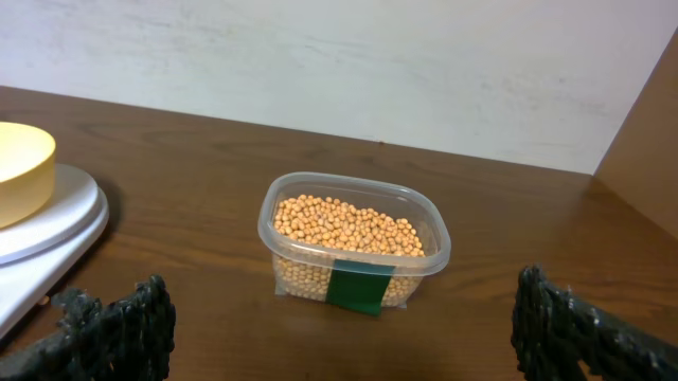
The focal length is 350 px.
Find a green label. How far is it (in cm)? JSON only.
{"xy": [358, 280], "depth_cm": 26.9}
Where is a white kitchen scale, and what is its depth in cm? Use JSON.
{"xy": [46, 241], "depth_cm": 26.3}
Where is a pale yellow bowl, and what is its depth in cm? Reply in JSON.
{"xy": [27, 143], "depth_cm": 29.5}
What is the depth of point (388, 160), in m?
0.559
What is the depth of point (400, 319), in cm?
29.5
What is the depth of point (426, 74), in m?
0.555
